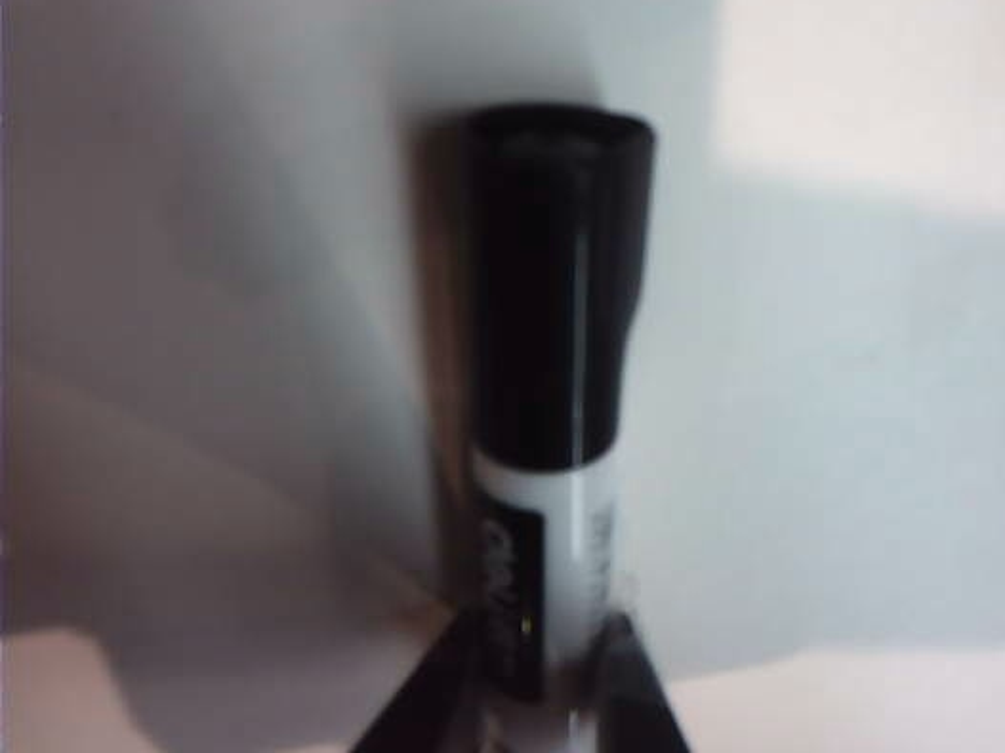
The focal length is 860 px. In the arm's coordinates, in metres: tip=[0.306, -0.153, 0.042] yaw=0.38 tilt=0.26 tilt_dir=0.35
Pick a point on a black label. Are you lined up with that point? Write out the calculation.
Black label: pixel (510, 532)
Where the gripper would land: (541, 644)
Error right in the image ≈ -0.003 m
Error up in the image ≈ 0.019 m
Image right, in the arm's axes = (cos(yaw), sin(yaw)) = (cos(0.38), sin(0.38)) = (0.929, 0.371)
Image up, in the arm's axes = (-sin(yaw), cos(yaw)) = (-0.371, 0.929)
Move = error right × image right + error up × image up = -0.003 × (0.929, 0.371) + 0.019 × (-0.371, 0.929) = (-0.010, 0.017) m
Target = tip + move = (0.306, -0.153) + (-0.010, 0.017) = (0.296, -0.136) m
Distance to move = √((-0.010)² + 0.017²) = 0.01972 m
Lined up (within 0.02 m)? 0.01972 < 0.02, so yes
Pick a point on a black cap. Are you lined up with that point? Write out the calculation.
Black cap: pixel (561, 172)
Where the gripper would land: (541, 644)
Error right in the image ≈ 0.003 m
Error up in the image ≈ 0.055 m
Image right, in the arm's axes = (cos(yaw), sin(yaw)) = (cos(0.38), sin(0.38)) = (0.929, 0.371)
Image up, in the arm's axes = (-sin(yaw), cos(yaw)) = (-0.371, 0.929)
Move = error right × image right + error up × image up = 0.003 × (0.929, 0.371) + 0.055 × (-0.371, 0.929) = (-0.018, 0.052) m
Target = tip + move = (0.306, -0.153) + (-0.018, 0.052) = (0.288, -0.101) m
Distance to move = √((-0.018)² + 0.052²) = 0.055 m
Lined up (within 0.02 m)? 0.055 ≥ 0.02, so no
